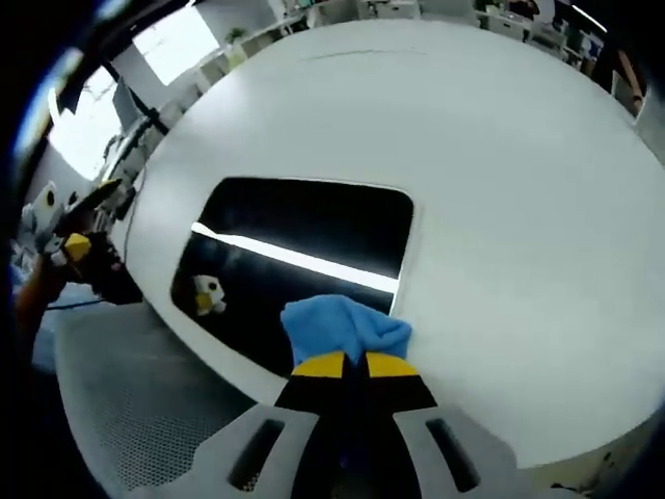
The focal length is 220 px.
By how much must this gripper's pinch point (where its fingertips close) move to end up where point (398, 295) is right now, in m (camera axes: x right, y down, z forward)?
(0.025, -0.028, 0.008)

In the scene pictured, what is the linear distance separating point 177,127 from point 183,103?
383.9 cm

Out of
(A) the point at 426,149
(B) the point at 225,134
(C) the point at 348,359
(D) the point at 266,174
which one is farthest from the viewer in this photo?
(B) the point at 225,134

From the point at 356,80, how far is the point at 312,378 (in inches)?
14.36

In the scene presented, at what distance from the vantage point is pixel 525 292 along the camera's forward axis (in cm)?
11.5

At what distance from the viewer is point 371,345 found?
4.11 inches

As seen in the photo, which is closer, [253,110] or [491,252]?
[491,252]

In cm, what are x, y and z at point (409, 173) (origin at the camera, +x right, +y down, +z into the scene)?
(5.7, -6.9, 17.1)

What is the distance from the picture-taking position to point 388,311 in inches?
5.17

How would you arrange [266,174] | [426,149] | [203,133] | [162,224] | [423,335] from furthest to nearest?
[203,133], [162,224], [266,174], [426,149], [423,335]

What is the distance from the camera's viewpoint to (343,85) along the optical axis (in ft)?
0.846

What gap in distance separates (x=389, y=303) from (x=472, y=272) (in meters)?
0.062

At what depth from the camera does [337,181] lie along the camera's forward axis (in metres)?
0.183

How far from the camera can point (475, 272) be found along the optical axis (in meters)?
0.130

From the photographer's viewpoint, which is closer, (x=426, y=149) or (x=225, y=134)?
(x=426, y=149)

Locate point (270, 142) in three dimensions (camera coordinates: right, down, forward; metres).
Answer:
(-0.089, -0.137, 0.236)

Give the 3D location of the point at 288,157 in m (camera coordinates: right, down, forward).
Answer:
(-0.058, -0.104, 0.215)

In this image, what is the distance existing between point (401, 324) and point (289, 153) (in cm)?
20.3

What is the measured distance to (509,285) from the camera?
120 mm

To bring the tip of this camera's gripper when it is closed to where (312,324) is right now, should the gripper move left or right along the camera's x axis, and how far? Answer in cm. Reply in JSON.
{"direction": "left", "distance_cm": 2.8}

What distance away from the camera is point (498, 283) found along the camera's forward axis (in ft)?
0.405

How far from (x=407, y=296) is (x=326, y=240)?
70mm

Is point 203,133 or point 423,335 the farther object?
point 203,133

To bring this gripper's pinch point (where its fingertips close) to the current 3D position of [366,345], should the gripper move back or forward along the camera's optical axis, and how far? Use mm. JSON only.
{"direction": "back", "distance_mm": 23}

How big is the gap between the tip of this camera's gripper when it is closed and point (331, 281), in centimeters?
4.6

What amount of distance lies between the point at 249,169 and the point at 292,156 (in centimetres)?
5.5

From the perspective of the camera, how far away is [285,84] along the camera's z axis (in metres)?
0.311
